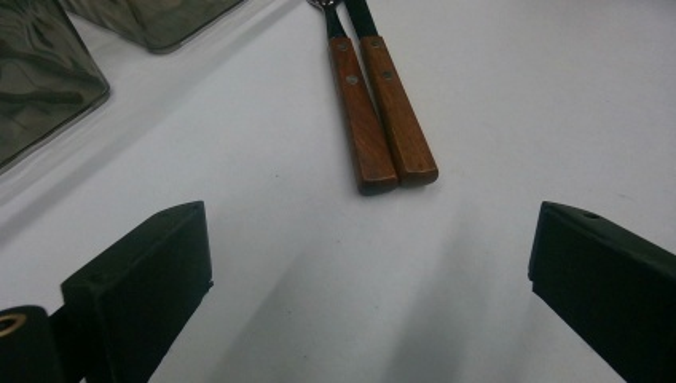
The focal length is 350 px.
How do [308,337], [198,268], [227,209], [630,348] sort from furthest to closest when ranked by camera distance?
1. [227,209]
2. [308,337]
3. [198,268]
4. [630,348]

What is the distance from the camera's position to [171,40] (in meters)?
0.19

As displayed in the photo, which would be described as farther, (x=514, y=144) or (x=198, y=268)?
(x=514, y=144)

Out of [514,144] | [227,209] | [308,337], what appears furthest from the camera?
[514,144]

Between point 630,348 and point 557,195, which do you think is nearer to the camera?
point 630,348

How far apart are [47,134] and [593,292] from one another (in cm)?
20.5

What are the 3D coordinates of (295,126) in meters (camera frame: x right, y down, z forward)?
(-0.020, -0.031, 0.166)

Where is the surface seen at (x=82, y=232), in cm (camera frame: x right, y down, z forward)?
(-9.8, 1.6, 13.2)

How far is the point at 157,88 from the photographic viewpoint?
17.6 cm

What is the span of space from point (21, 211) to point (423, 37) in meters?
0.22

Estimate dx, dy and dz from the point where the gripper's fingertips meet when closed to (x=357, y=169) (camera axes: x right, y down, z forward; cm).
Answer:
(-0.2, -1.6, 2.8)

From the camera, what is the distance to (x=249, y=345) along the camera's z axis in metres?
0.11

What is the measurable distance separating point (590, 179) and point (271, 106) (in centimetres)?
15.3

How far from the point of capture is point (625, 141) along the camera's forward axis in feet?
0.56

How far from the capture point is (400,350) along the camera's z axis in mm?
113

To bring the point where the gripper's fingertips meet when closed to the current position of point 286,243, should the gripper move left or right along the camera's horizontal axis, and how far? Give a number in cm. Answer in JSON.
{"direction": "left", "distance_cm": 2.9}

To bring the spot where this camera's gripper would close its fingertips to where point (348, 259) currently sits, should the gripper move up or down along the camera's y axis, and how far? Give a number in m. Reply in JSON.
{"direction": "down", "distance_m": 0.018}

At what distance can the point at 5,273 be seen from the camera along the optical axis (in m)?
0.12

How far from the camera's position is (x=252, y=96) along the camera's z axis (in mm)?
176

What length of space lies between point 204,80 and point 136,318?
5.80 inches

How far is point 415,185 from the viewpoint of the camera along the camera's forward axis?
15.0 centimetres

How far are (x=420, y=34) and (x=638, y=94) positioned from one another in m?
0.12

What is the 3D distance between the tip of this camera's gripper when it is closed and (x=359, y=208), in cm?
2.9

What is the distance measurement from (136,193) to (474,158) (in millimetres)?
148

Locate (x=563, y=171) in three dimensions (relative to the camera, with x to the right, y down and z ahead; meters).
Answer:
(0.104, -0.009, 0.158)

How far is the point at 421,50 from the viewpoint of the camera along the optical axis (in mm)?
203

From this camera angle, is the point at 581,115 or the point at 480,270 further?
the point at 581,115
